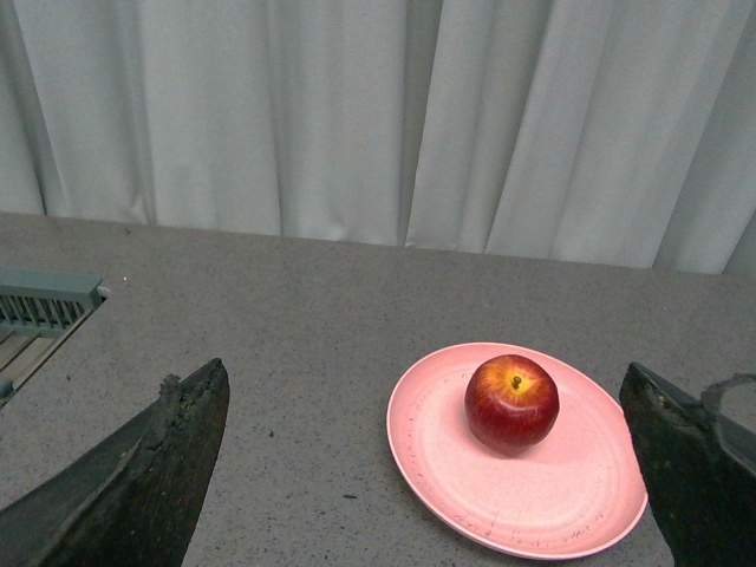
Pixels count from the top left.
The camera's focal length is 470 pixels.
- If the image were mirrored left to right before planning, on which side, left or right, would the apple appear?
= left
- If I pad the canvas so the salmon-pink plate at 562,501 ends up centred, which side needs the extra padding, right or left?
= right
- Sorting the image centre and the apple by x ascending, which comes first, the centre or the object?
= the centre
